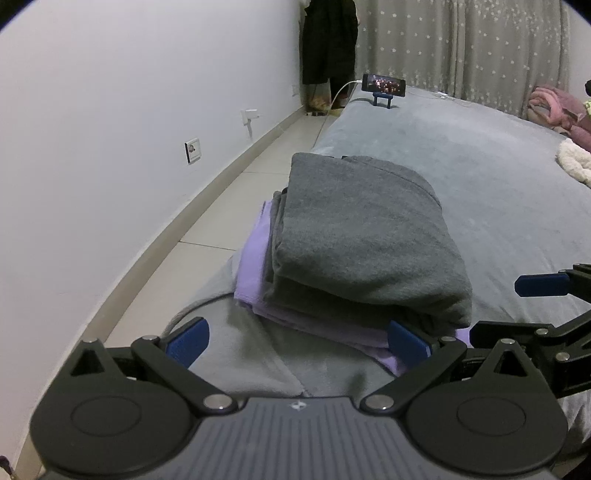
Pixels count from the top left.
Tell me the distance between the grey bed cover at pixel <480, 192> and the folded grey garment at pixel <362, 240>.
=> 361 millimetres
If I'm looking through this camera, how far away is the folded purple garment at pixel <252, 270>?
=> 191 millimetres
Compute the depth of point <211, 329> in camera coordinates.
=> 191 millimetres
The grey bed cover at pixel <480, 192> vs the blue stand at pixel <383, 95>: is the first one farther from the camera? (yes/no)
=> No
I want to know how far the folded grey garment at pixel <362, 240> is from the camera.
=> 152 millimetres
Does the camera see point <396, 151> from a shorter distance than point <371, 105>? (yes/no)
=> Yes
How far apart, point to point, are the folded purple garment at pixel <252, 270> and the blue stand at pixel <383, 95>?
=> 933 millimetres
